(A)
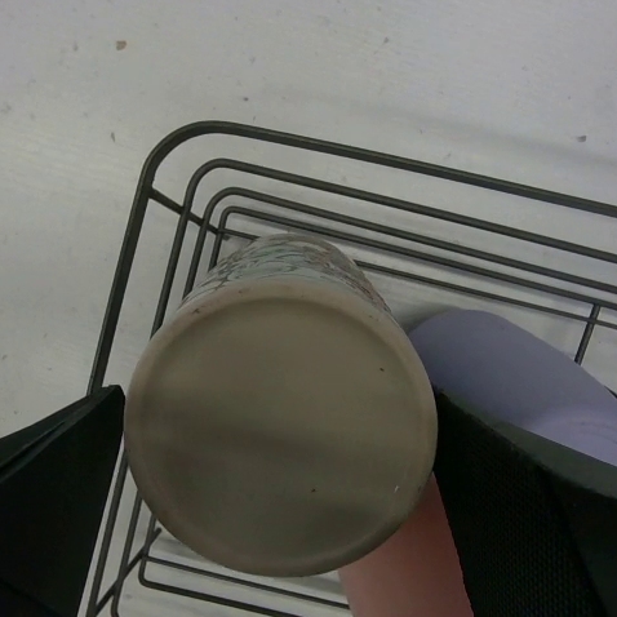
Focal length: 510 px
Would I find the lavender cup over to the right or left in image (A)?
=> right
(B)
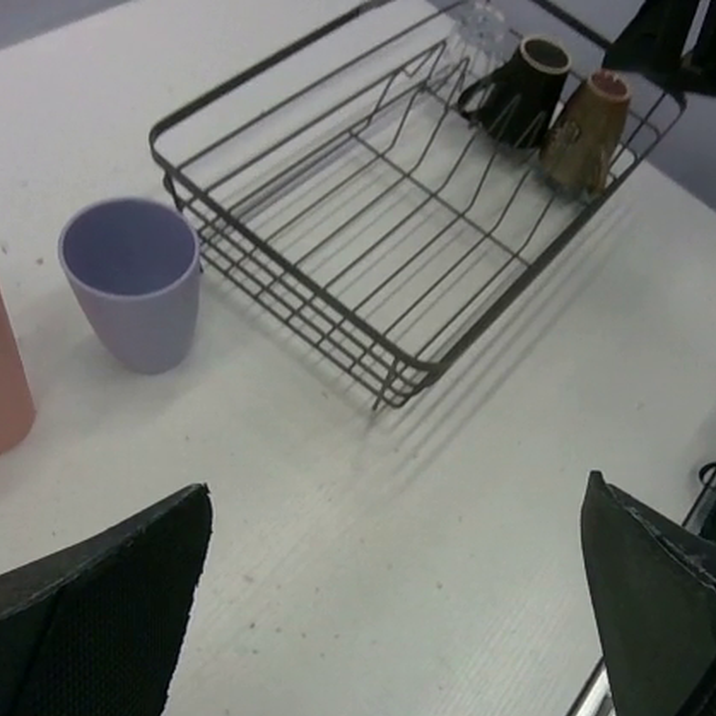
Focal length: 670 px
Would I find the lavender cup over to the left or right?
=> left
